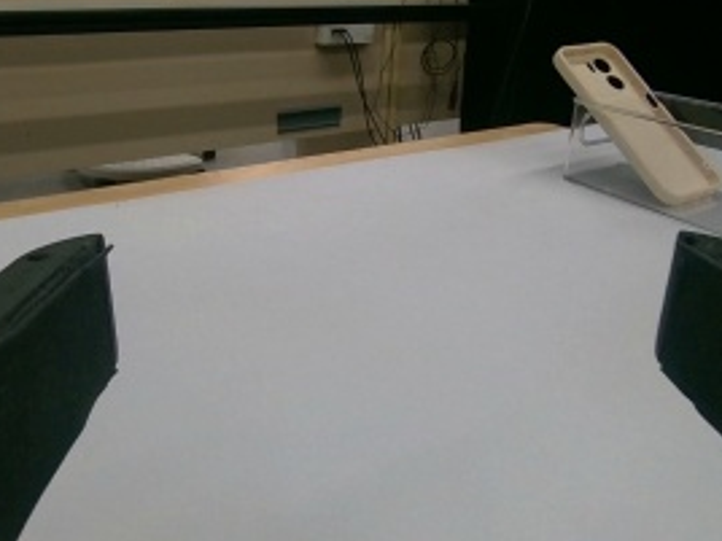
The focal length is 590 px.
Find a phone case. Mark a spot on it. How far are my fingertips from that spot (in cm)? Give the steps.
Where the fingertips would meet: at (371, 259), depth ≈ 11.4 cm
Phone case: at (680, 176), depth ≈ 47.4 cm
Ahead = object depth - fingertip depth = 47.4 - 11.4 = 36.0 cm
Right of the fingertips ≈ 28.3 cm
Down from the fingertips ≈ -4.4 cm
Straight-line distance = √(ahead² + right² + down²) = √(36.0² + 28.3² + (-4.4)²) = 46.0 cm
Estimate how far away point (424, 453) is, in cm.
22.4
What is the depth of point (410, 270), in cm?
36.2
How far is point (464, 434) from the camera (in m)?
0.23
